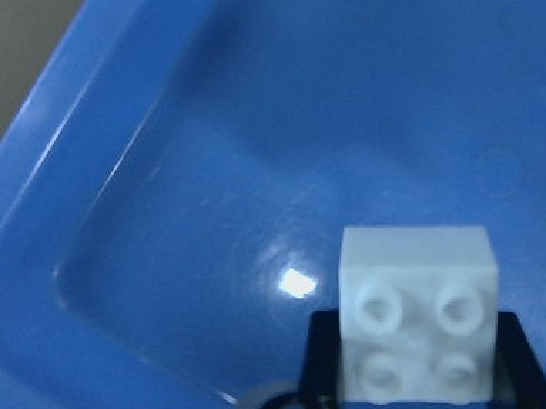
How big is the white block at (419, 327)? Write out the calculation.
Actual span ≈ 3.8 cm
Edge pixels: (419, 227), (419, 401)
Apparent span = 401 − 227 = 174 px
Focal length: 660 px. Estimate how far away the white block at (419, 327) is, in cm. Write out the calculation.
Depth = focal length × actual span / apparent span = 660 × 3.8 / 174 = 14.4 cm
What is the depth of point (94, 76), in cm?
18.4
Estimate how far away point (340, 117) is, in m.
0.22
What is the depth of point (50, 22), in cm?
21.6
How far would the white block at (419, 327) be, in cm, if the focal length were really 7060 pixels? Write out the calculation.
Depth = focal length × actual span / apparent span = 7060 × 3.8 / 174 = 154.2 cm
